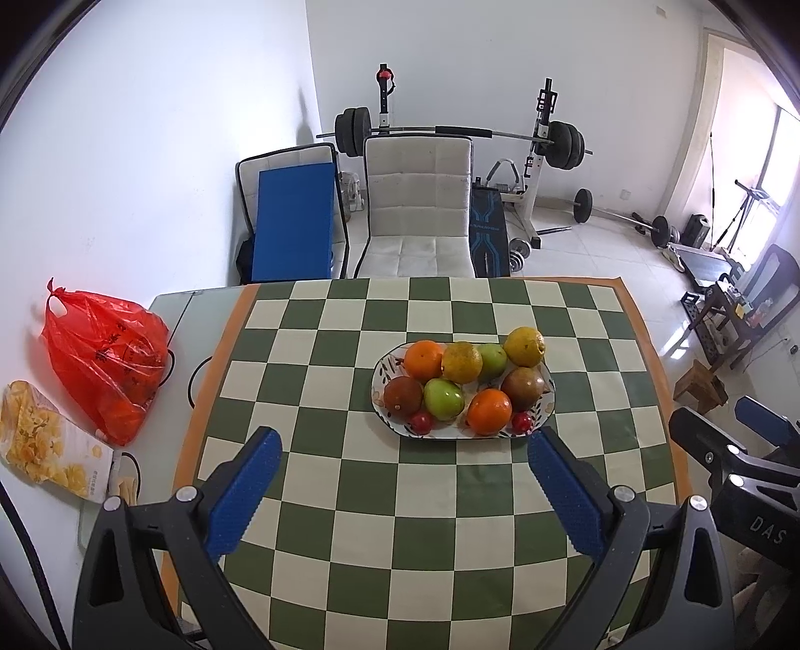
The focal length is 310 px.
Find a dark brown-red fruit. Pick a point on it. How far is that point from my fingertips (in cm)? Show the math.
Where the fingertips would meet: at (402, 419), depth ≈ 13.1 cm
Dark brown-red fruit: at (404, 391), depth ≈ 39.3 cm
Forward = object depth - fingertip depth = 39.3 - 13.1 = 26.2 cm
Right of the fingertips ≈ 0.2 cm
Down from the fingertips ≈ 3.3 cm
Straight-line distance = √(forward² + right² + down²) = √(26.2² + 0.2² + 3.3²) = 26.4 cm
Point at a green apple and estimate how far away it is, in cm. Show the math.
Position in the image: (443, 398)
Opposite edges: (444, 379), (444, 421)
Apparent size = 421 - 379 = 42 px
Actual size ≈ 5.5 cm
Depth = focal length × actual size / apparent size = 310 × 5.5 / 42 = 40.6 cm
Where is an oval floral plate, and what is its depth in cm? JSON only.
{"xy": [390, 366], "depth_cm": 46.3}
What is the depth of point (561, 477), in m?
0.082
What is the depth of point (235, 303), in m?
0.581
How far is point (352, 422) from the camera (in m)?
0.430
